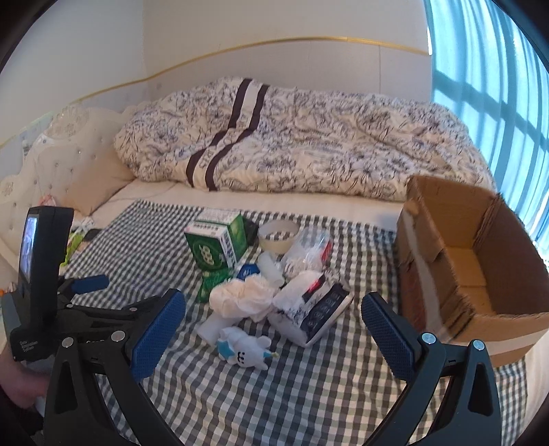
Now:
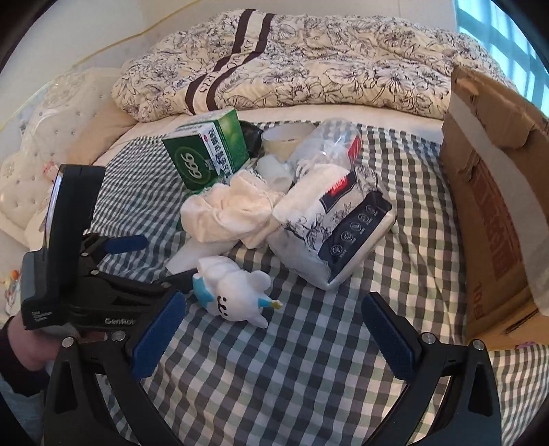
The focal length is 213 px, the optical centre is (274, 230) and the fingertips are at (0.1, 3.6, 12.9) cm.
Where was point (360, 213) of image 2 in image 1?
[327, 299]
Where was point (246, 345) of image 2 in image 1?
[256, 381]
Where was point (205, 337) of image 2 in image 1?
[228, 377]
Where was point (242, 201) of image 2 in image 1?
[253, 294]
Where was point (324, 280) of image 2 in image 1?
[303, 341]
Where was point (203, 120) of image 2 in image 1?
[217, 221]
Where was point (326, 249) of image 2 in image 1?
[305, 323]
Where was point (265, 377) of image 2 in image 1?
[270, 398]
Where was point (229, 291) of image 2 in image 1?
[245, 348]
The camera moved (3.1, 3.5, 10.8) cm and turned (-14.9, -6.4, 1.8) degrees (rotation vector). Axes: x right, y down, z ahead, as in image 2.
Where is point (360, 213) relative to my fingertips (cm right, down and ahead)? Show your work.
Match in image 1: (327, 299)
Lens distortion: too large to triangulate
Depth by eye ≈ 18.1 cm
Right of the camera ≈ 7.9 cm
Down from the camera ≈ -1.5 cm
Offset = (right, down, depth) − fingertips = (7.9, -1.5, 18.1) − (0.1, 3.6, 12.9) = (7.8, -5.1, 5.2) cm
Would the fingertips close on that exact spot? no
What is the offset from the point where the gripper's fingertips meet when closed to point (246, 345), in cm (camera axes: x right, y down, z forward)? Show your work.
Match in image 1: (256, 381)
Lens distortion: large, but it mostly cancels out here
Corrected for the turn = (256, 381) rotated by (14.9, 6.4, -1.8) degrees = (284, 309)
Disparity in x = 284 − 246 = 38 px
Pixels from centre = 284 − 274 = 10 px
Depth = (focal length × move right − pixels from centre × move ahead) / disparity = (213 × 3.1 − 10 × 10.8) / 38 = (660.3 − 108) / 38 = 552.3 / 38 = 14.5 cm
Right of the camera ≈ -2.1 cm
Down from the camera ≈ 8.8 cm
Offset = (right, down, depth) − fingertips = (-2.1, 8.8, 14.5) − (0.1, 3.6, 12.9) = (-2.2, 5.2, 1.6) cm
Would the fingertips close on that exact spot? no
